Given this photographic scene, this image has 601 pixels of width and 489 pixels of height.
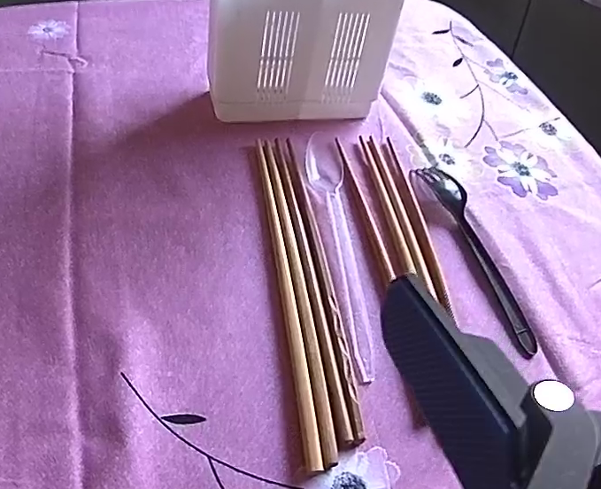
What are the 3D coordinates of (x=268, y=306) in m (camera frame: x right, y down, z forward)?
(-0.017, 0.035, 0.308)

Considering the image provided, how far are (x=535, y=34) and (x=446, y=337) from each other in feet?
3.452

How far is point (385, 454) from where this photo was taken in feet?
0.861

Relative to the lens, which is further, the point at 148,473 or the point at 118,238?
the point at 118,238

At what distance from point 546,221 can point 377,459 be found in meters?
0.238

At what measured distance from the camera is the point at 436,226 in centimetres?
37.6

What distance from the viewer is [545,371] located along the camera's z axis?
31.0 centimetres

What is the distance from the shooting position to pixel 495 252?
1.211ft

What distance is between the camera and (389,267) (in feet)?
1.109

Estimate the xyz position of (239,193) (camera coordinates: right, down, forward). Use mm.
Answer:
(-41, -34, 361)

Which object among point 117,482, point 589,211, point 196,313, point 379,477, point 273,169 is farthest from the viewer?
point 589,211

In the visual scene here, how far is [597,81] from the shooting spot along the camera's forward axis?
2.885 feet

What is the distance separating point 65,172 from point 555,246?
361mm

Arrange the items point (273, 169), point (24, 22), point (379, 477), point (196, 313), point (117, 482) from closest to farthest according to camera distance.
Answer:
point (117, 482) → point (379, 477) → point (196, 313) → point (273, 169) → point (24, 22)

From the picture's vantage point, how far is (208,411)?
0.854ft

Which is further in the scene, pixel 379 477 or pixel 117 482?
pixel 379 477

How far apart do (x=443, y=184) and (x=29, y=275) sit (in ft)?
0.942

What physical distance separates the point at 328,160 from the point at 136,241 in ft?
0.512

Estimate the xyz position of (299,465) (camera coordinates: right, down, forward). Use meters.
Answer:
(0.005, 0.107, 0.251)

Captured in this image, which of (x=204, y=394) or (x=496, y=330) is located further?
(x=496, y=330)

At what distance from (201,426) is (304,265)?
0.118 meters

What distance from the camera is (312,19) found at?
0.355 m

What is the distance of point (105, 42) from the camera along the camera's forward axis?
45.9cm
